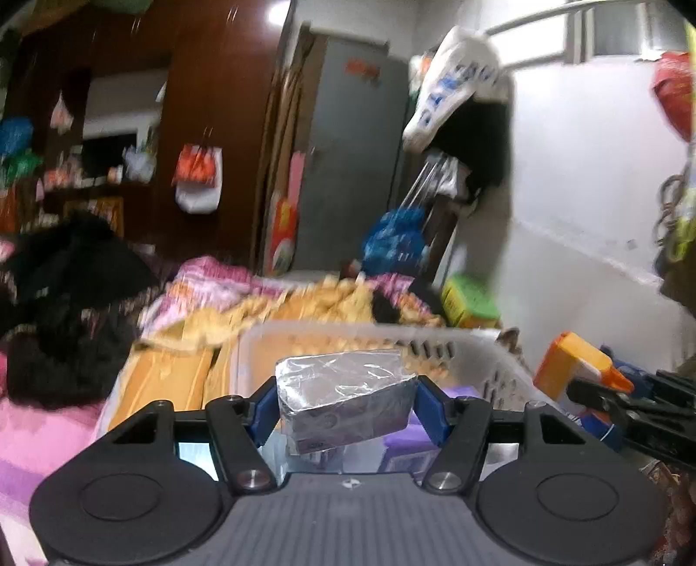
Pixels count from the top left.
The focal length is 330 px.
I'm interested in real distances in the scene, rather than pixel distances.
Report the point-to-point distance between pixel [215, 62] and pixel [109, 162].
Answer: Approximately 1.20 metres.
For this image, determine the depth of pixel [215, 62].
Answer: Approximately 1.63 metres.
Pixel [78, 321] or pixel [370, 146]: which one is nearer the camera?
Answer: Pixel [78, 321].
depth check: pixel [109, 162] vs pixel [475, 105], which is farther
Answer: Pixel [109, 162].
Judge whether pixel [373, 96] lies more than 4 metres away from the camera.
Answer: No.
